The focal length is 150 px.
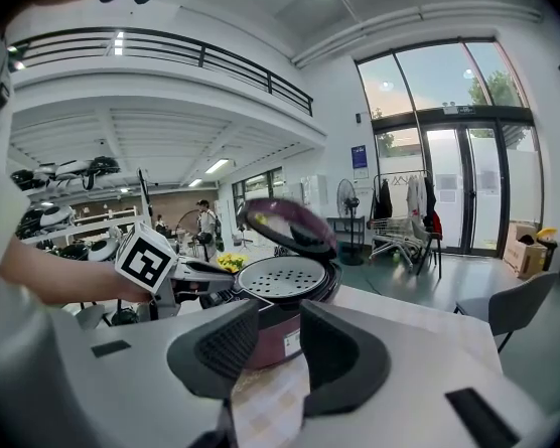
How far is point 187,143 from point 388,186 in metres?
4.117

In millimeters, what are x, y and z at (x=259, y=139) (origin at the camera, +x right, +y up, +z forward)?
(-470, 1928, 3215)

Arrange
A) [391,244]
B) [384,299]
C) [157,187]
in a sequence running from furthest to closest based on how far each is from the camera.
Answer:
[157,187]
[391,244]
[384,299]

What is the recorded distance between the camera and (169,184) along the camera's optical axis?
15.234 feet

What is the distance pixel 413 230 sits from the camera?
70.62 inches

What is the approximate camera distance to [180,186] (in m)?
4.853

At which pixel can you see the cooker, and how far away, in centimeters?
[285,287], 39.0 centimeters

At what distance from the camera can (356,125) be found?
2655 mm

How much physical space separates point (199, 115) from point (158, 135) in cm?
95.0

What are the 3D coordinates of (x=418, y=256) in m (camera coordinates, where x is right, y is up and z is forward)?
(2.303, -0.524, 1.986)

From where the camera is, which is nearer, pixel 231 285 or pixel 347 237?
pixel 231 285

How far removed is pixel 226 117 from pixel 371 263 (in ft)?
10.489

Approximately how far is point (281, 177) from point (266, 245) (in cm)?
212.0

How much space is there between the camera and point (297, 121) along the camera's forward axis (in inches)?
99.07

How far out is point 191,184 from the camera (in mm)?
4879

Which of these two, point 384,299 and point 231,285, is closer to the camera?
point 231,285

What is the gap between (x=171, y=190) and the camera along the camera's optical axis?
463.6 cm

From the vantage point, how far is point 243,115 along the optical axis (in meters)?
1.789
